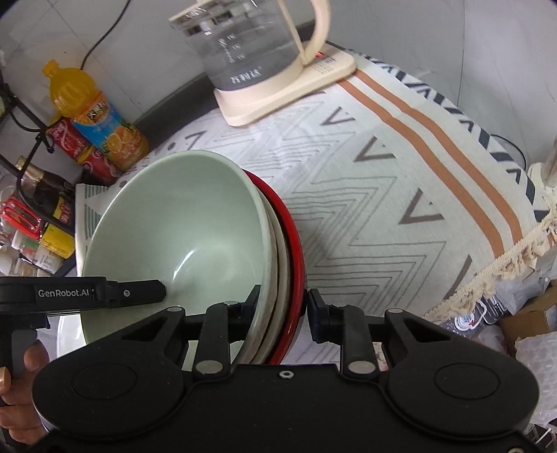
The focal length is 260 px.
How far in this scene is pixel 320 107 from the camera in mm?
334

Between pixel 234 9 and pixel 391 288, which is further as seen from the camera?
pixel 234 9

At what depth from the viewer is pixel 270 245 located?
10.9 cm

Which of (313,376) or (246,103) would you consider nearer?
(313,376)

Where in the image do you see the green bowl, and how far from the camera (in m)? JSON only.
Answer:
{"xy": [181, 230], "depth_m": 0.187}

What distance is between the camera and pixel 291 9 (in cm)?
38.9

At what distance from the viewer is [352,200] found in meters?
0.25

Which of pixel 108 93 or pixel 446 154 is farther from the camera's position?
pixel 108 93

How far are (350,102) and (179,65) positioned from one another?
0.35 metres

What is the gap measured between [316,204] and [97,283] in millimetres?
211

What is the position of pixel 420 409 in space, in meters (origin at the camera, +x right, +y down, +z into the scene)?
(0.028, 0.037, 0.038)

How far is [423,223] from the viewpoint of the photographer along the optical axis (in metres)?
0.22

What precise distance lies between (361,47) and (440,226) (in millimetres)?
546

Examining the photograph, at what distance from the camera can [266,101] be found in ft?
1.12

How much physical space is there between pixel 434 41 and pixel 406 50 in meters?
0.13

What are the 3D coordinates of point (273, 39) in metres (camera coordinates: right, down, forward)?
(-0.017, -0.254, 0.276)

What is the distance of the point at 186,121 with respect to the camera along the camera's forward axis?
0.43m

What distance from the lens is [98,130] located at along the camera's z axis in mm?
345
